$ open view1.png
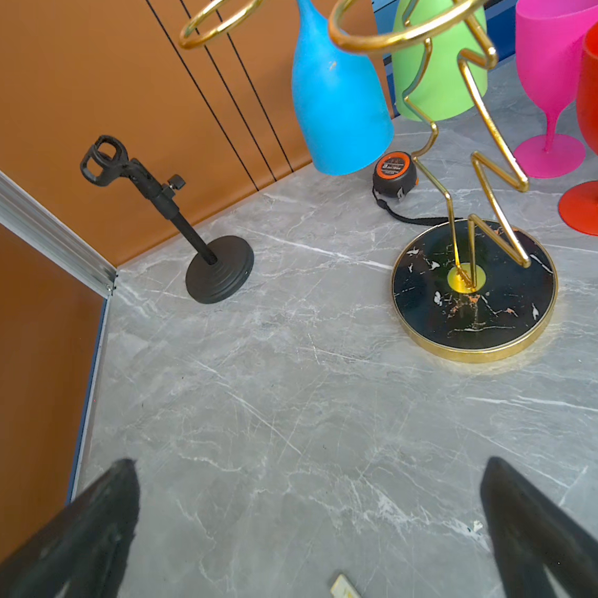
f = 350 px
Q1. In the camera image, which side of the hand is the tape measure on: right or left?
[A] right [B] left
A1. [A]

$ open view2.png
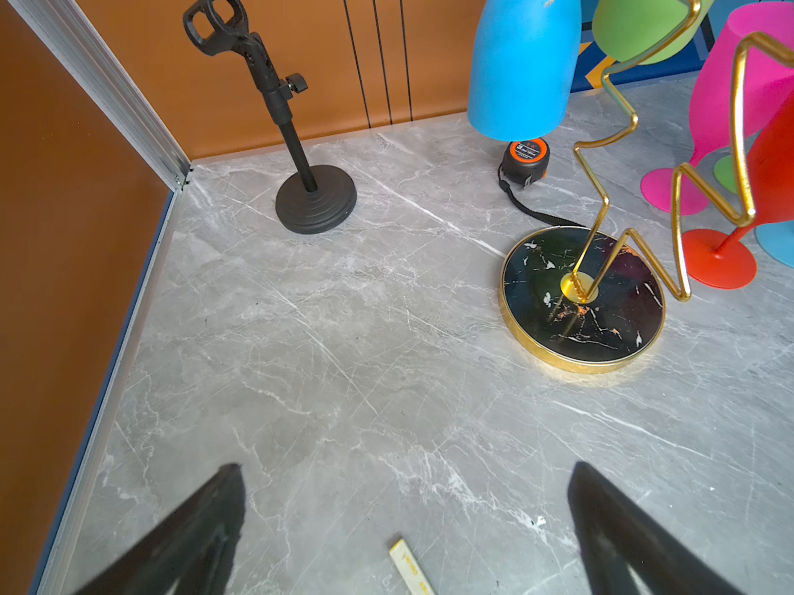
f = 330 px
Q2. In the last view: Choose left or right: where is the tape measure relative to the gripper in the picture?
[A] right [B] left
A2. [A]

